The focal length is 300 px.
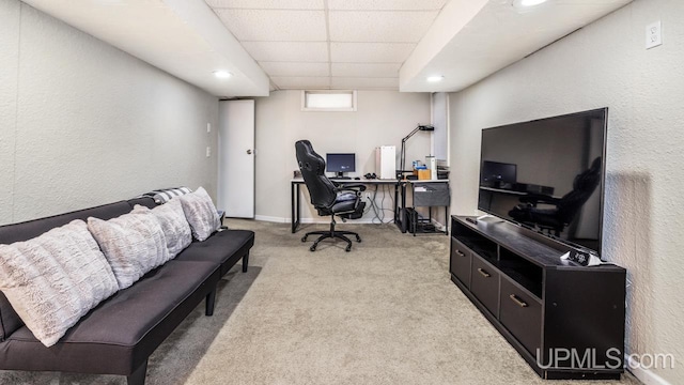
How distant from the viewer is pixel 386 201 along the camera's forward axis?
5.00m

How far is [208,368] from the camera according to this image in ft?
5.03

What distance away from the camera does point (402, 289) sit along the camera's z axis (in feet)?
8.17

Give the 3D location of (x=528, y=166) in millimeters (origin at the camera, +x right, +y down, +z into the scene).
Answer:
(1250, -176, 2010)

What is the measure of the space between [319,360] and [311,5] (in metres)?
2.41

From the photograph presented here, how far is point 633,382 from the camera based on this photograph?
1464 millimetres

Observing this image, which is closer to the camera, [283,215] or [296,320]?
[296,320]

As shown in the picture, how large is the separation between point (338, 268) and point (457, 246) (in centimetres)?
114

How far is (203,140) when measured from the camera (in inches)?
157

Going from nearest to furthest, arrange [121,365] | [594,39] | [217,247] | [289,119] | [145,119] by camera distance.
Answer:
[121,365], [594,39], [217,247], [145,119], [289,119]

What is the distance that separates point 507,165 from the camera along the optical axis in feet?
7.42

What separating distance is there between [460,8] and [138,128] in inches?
109

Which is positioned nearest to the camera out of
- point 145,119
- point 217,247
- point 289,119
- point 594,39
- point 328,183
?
point 594,39

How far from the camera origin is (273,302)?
226 cm

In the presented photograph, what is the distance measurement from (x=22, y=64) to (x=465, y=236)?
3.18 m

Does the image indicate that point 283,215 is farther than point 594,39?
Yes

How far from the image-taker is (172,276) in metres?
1.78

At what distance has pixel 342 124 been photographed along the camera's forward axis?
4.96 m

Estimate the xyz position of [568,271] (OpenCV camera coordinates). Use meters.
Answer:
(1.10, 0.38, 1.46)

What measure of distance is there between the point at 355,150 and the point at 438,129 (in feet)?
4.40

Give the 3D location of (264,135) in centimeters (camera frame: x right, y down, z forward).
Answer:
(-129, -95, 499)

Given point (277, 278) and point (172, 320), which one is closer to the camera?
point (172, 320)

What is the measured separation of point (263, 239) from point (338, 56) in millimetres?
2428
